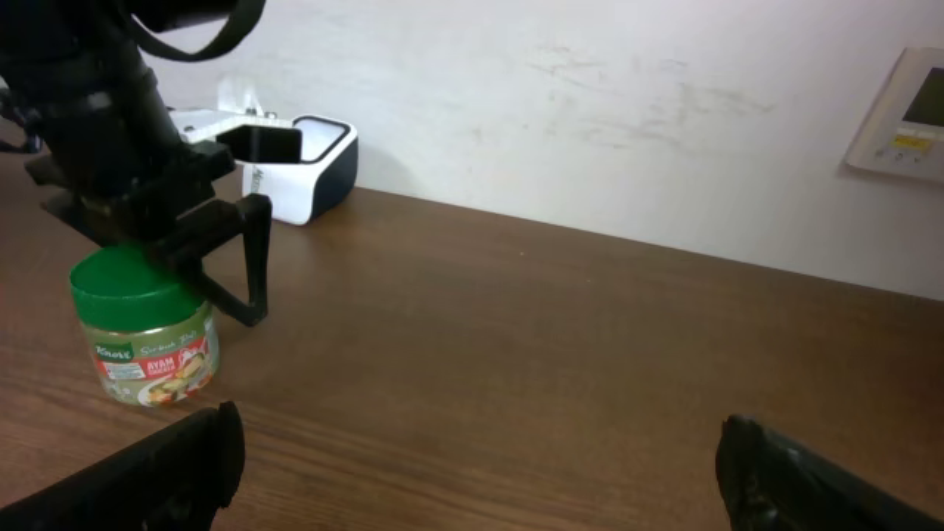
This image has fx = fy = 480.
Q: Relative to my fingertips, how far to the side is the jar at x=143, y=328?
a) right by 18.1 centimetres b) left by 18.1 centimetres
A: b
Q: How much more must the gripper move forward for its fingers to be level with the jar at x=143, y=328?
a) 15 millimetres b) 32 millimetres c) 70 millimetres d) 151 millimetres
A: d
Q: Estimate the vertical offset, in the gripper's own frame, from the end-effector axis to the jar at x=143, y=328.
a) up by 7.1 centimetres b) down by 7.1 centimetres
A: b
